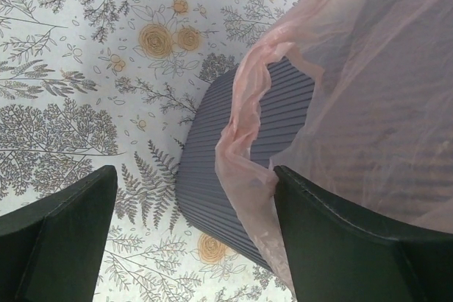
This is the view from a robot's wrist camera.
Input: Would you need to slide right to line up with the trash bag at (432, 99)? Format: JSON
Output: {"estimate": true}
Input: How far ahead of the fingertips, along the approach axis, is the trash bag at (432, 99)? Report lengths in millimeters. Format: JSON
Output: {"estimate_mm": 6}
